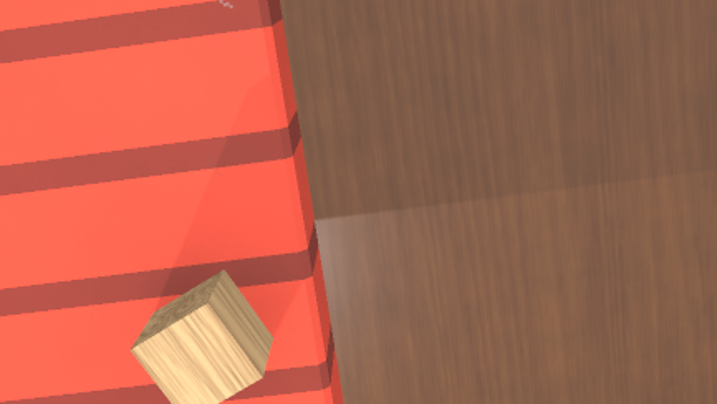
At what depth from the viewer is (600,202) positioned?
112.6 centimetres

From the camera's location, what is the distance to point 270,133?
0.218 meters

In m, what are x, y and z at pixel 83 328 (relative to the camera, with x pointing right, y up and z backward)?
(-0.075, -0.034, -0.233)

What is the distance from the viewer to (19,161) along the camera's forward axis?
0.221 meters

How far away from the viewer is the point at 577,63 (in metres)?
1.078

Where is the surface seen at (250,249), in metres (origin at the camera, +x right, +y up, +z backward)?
(-0.028, -0.012, -0.226)

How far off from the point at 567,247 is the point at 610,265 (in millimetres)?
65

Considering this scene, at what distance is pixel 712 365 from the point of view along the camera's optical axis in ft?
3.892

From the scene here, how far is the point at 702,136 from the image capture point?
3.609 ft

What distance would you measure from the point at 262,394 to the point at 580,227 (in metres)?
0.954

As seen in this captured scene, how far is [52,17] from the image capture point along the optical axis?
0.211 metres

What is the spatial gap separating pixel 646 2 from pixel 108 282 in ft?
3.164

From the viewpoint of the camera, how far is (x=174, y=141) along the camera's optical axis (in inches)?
8.61
